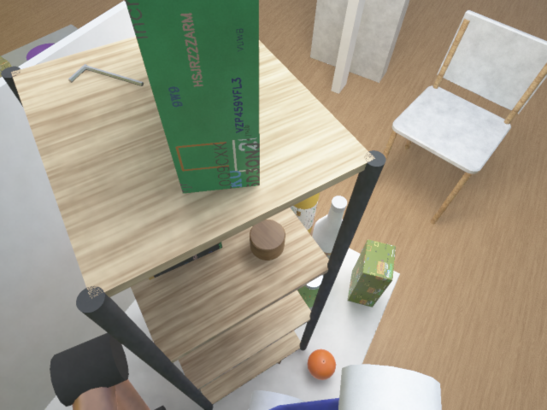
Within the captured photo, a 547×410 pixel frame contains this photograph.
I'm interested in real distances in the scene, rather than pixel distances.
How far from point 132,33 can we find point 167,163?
2.167 ft

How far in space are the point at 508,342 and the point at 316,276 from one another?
1.620 m

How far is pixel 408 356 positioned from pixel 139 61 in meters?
1.644

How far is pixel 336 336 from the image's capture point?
89.7cm

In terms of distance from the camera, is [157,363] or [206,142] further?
[157,363]

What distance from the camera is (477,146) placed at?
170.0 centimetres

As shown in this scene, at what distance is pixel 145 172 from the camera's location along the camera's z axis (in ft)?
1.005

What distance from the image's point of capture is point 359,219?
0.391 metres

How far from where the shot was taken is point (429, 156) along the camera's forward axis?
89.52 inches

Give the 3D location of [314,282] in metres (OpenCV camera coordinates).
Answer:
(0.090, 0.172, 0.827)

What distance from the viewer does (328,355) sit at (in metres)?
0.819

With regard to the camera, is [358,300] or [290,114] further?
[358,300]

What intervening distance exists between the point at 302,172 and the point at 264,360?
2.173ft

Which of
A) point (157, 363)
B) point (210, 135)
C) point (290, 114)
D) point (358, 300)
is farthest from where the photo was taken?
point (358, 300)

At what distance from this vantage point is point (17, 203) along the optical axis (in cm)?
76.2

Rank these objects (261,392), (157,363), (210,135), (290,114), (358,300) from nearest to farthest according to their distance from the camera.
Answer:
(210,135) → (290,114) → (157,363) → (261,392) → (358,300)

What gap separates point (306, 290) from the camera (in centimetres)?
83.9

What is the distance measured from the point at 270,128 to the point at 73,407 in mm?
473

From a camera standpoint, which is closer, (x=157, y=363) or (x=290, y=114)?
(x=290, y=114)

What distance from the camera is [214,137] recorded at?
24.9 centimetres

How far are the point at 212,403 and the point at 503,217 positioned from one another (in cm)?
190.0

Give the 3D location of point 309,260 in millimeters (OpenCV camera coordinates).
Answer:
(50, 75, 508)

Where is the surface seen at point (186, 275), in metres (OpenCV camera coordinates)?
(-0.114, 0.093, 0.491)
